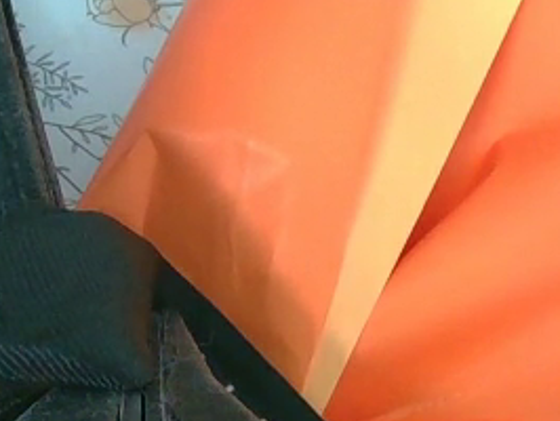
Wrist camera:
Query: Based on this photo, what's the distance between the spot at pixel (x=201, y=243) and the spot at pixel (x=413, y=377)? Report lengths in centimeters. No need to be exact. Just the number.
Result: 5
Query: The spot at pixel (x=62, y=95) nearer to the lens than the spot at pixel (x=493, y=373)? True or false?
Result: false
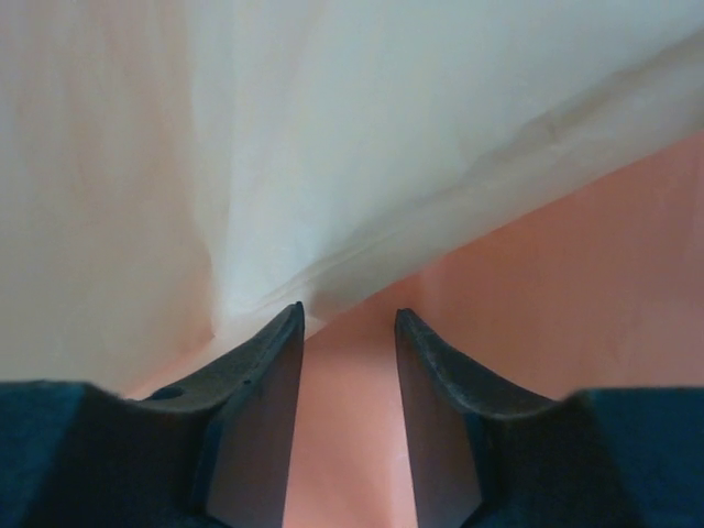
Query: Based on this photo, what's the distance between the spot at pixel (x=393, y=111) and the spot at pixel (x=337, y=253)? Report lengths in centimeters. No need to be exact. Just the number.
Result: 5
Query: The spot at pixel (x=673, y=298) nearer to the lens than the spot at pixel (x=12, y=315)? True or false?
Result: true
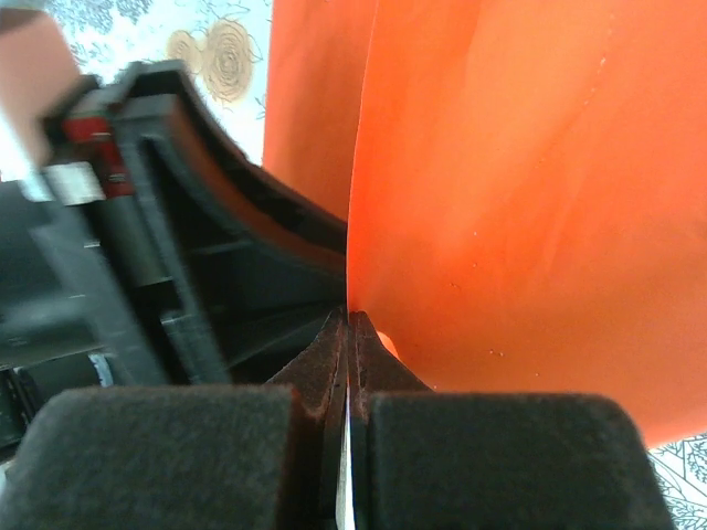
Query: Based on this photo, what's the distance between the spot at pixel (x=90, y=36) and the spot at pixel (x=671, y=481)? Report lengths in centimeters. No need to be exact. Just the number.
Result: 42
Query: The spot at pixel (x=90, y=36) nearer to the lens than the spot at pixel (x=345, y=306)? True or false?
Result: false
